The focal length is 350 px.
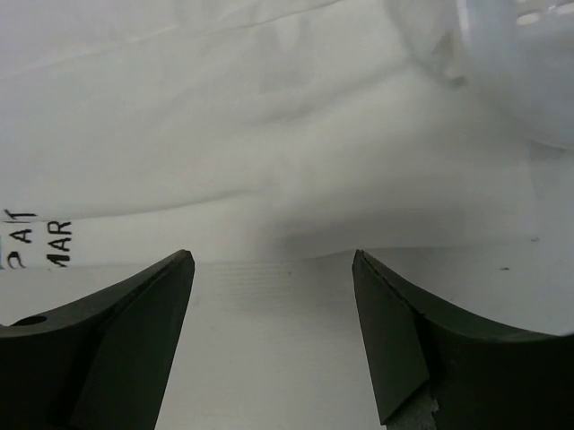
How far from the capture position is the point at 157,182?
22.6 centimetres

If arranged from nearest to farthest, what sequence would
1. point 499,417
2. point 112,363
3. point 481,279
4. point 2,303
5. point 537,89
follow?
point 499,417
point 112,363
point 537,89
point 481,279
point 2,303

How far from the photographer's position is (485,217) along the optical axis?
0.19 m

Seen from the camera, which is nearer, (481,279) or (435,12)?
(435,12)

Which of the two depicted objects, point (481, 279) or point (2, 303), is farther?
point (2, 303)

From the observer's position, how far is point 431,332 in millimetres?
70

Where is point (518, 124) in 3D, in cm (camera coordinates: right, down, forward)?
(11.5, -4.7, 17.2)

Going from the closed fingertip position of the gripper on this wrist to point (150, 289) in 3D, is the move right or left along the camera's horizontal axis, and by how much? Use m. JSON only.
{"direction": "left", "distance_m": 0.034}

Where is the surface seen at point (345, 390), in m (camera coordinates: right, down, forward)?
(0.040, 0.117, 0.240)

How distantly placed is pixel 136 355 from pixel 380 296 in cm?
7.2

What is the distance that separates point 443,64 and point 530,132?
2.14 inches

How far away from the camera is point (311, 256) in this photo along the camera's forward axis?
21.7cm

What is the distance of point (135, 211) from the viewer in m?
0.24

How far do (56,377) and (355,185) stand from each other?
16.5 centimetres

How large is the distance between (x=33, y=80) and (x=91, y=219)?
0.10 meters

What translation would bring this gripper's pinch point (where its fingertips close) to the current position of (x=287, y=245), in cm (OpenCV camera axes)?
(0.6, -0.1, 6.9)

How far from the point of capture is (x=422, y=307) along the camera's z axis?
3.40 inches

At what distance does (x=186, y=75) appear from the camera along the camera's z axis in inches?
7.94

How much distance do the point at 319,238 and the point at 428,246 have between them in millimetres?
62

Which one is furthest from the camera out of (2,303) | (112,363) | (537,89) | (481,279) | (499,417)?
(2,303)

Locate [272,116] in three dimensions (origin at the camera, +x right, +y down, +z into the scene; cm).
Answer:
(-0.9, -5.8, 19.8)

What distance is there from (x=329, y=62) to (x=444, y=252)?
0.12 metres

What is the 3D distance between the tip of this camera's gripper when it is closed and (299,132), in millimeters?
82

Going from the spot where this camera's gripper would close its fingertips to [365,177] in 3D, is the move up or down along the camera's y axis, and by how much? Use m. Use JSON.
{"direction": "up", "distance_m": 0.040}

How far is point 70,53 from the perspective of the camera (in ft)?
0.70

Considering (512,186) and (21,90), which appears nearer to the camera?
(512,186)

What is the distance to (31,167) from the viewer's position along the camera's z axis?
245 millimetres
